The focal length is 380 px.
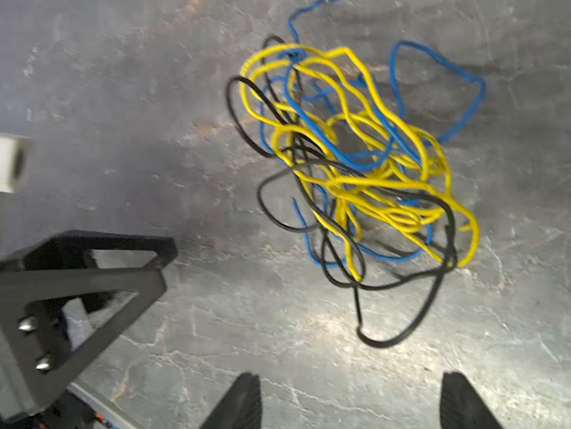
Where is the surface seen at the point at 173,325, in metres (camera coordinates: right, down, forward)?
(-0.088, 0.084, 0.349)

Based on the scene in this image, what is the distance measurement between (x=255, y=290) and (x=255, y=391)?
20.5 cm

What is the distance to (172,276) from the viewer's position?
0.35 m

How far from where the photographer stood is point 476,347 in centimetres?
20.3

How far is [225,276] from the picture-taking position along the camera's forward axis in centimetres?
31.1

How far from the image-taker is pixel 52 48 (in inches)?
17.78

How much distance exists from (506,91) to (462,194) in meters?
0.06

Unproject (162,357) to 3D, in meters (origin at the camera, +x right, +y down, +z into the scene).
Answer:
(-0.099, 0.110, 0.359)

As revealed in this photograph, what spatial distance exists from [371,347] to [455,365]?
0.166 feet

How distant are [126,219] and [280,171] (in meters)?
0.18

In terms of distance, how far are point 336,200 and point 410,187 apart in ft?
0.22

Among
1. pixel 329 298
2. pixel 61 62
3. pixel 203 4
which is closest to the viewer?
pixel 329 298

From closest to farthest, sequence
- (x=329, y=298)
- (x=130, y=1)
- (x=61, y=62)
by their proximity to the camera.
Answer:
(x=329, y=298) < (x=130, y=1) < (x=61, y=62)

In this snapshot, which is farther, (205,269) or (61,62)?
(61,62)

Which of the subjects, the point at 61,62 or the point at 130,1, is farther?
the point at 61,62

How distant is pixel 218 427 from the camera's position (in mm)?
76

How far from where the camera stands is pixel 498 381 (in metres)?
0.20

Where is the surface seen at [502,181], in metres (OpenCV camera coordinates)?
(0.116, -0.016, 0.189)

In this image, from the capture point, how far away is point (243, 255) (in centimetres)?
29.9

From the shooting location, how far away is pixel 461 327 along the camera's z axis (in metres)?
0.21

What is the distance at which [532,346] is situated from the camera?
18.6 centimetres

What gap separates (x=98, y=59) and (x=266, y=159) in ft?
0.76
